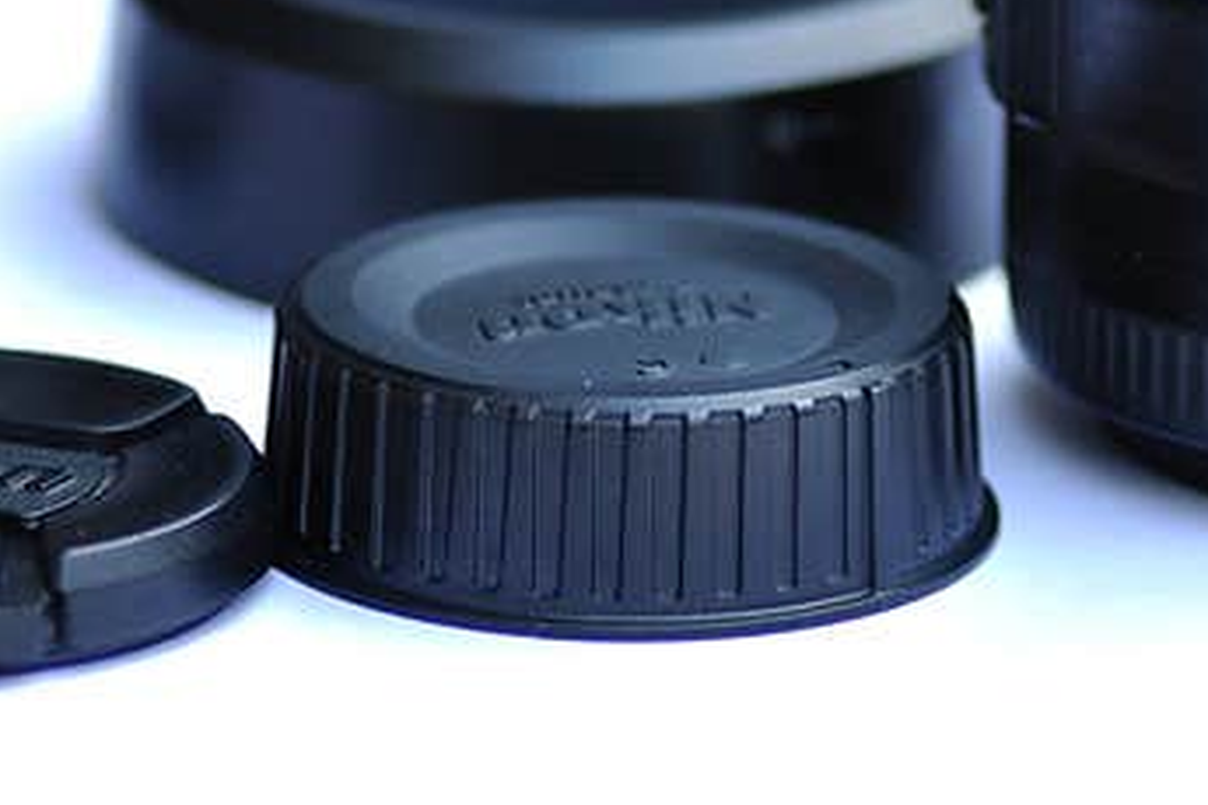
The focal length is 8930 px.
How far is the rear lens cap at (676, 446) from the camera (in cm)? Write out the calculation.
Edges: (268, 419), (983, 419)
Real size ~ 5.0 cm
Size in pixels = 983 - 268 = 715 px
Depth = focal length * real size / size in pixels = 8930 * 5.0 / 715 = 62.4 cm
